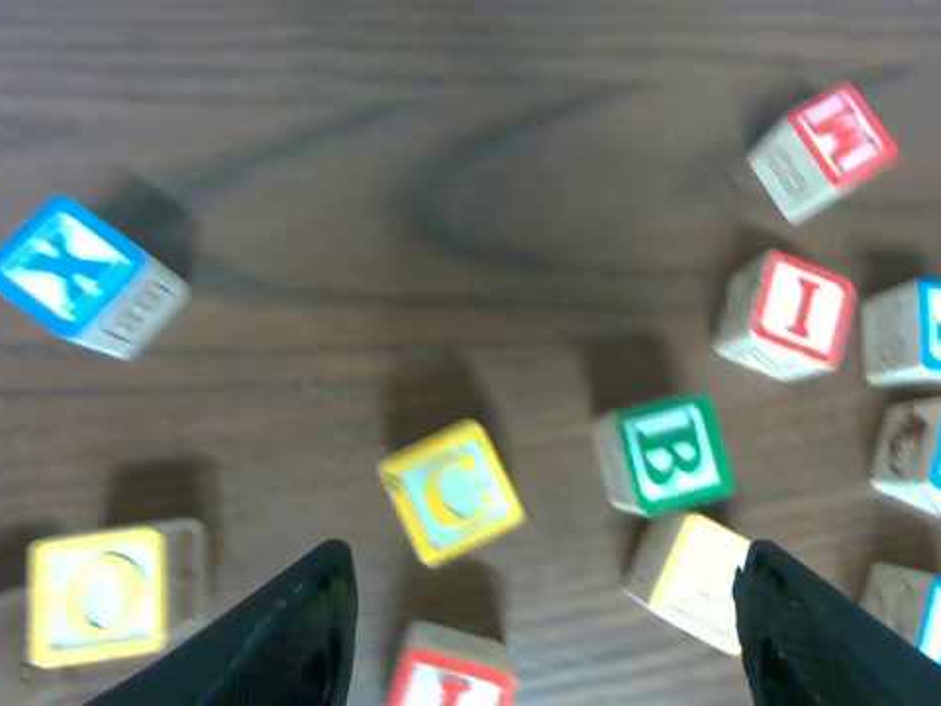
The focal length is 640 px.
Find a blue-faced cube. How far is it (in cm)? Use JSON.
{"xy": [73, 273], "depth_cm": 16.9}
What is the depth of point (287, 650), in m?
0.071
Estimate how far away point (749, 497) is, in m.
0.216
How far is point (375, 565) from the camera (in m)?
0.195
